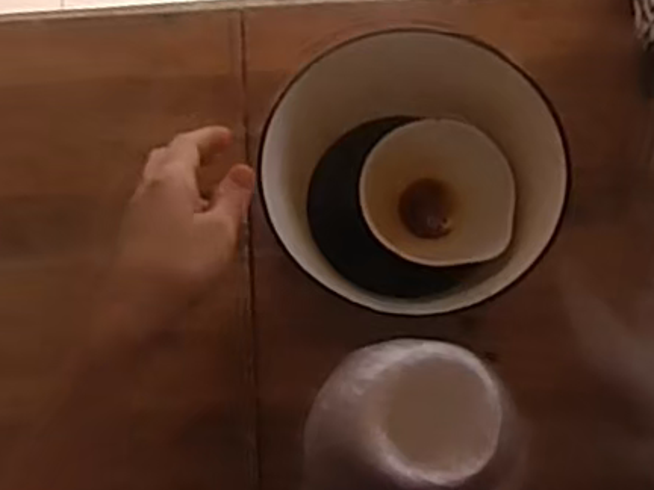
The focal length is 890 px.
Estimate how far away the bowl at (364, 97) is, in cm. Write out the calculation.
Edge pixels: (257, 167), (567, 167)
True size ≈ 21.2 cm
Apparent size = 567 − 257 = 310 px
Distance from the camera = focal length × true size ÷ apparent size = 890 × 21.2 ÷ 310 = 60.9 cm
